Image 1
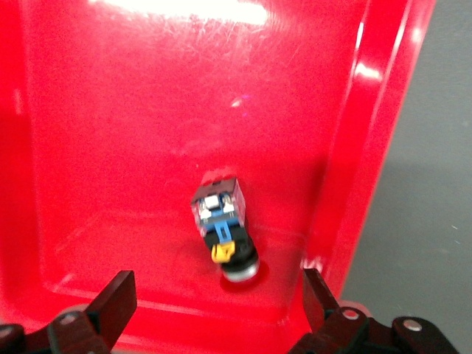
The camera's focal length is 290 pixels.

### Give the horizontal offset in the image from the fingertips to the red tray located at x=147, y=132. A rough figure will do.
Probably 2in left.

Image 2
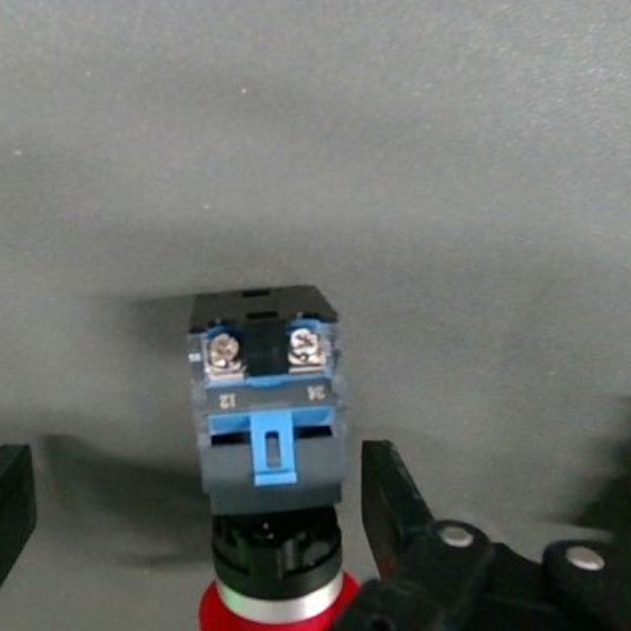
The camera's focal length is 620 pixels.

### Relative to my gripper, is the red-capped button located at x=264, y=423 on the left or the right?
From what I can see, right.

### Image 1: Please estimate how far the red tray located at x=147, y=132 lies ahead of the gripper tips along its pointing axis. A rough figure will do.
2in ahead.

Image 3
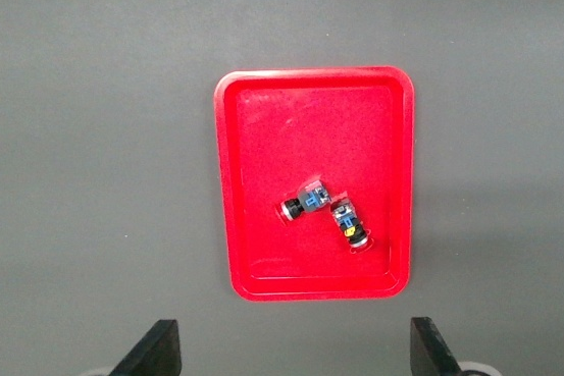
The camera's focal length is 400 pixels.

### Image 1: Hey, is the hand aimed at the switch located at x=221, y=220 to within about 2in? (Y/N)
Y

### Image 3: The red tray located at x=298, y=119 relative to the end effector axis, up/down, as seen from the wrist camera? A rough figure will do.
Nudge it 5in up.

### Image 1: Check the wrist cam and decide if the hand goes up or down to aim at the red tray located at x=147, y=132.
In the picture, up.

